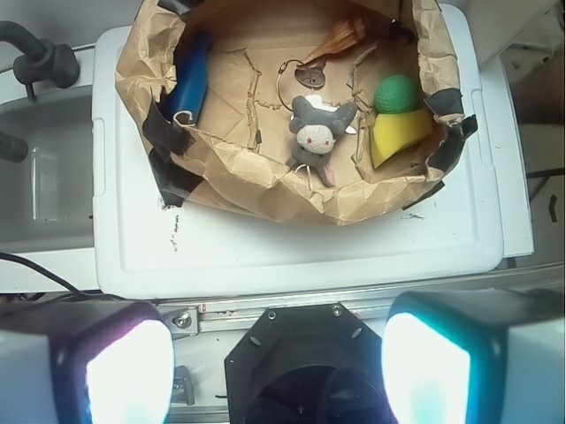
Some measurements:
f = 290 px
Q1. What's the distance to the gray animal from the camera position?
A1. 24.7 centimeters

